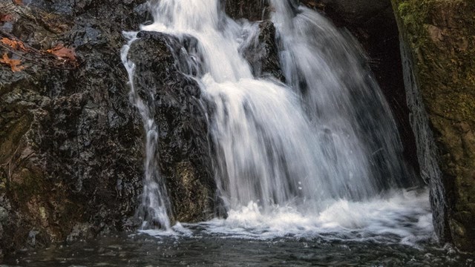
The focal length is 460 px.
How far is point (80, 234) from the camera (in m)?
5.02
